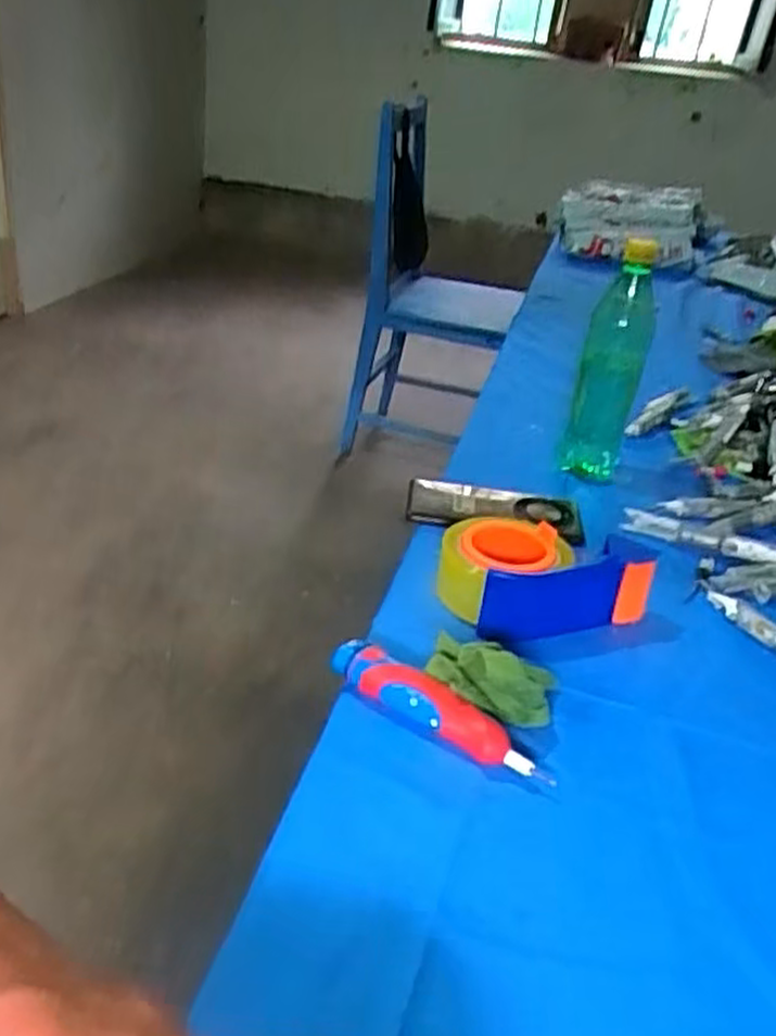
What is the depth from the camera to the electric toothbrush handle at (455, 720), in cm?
55.2
